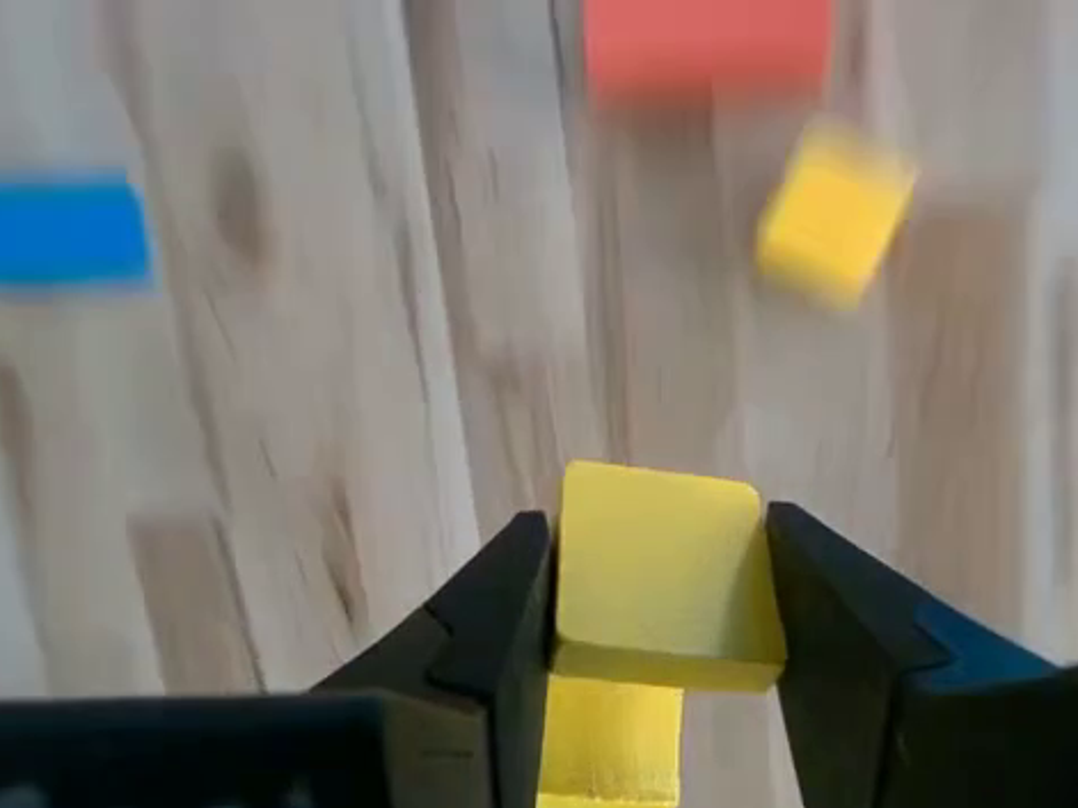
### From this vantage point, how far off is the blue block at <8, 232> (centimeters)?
23.5

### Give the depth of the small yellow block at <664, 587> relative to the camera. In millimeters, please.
94

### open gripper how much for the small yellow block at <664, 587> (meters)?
0.027

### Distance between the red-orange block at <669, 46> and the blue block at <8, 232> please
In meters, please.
0.214

